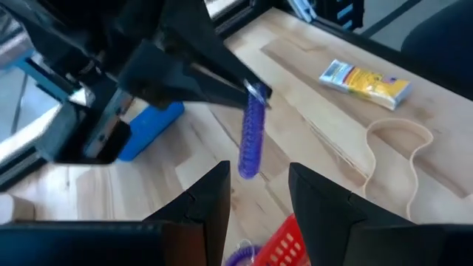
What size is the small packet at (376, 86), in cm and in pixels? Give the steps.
Physical size ≈ 9.6 cm
Opposite edges: (327, 68), (404, 97)
Size in the image = √((404 - 327)² + (97 - 68)²) = 82 px
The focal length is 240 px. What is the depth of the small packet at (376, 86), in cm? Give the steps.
Distance from the camera = focal length × physical size / size in the image = 240 × 9.6 / 82 = 28.1 cm
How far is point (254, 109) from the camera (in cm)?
13.1
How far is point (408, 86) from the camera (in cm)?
26.0
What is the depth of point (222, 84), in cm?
13.9
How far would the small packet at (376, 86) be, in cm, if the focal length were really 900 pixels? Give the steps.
Distance from the camera = focal length × physical size / size in the image = 900 × 9.6 / 82 = 105.4 cm
